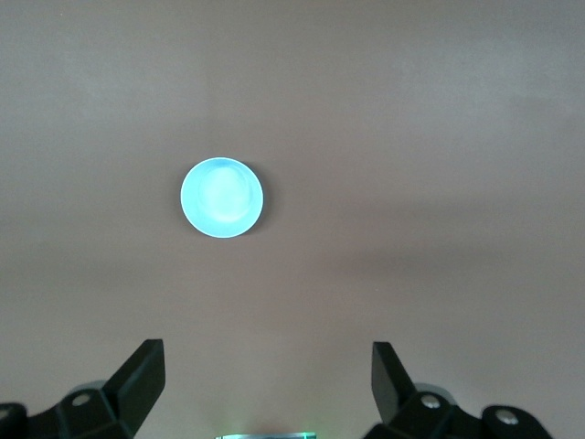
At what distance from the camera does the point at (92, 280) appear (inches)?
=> It's 22.9 inches away.
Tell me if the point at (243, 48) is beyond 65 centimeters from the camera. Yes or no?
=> No
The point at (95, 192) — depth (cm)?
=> 55.0 centimeters or so.
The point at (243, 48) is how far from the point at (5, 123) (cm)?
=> The distance is about 37.0 centimeters.
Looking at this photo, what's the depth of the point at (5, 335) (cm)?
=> The depth is 59.3 centimeters.
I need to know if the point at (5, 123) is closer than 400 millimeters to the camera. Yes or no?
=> No
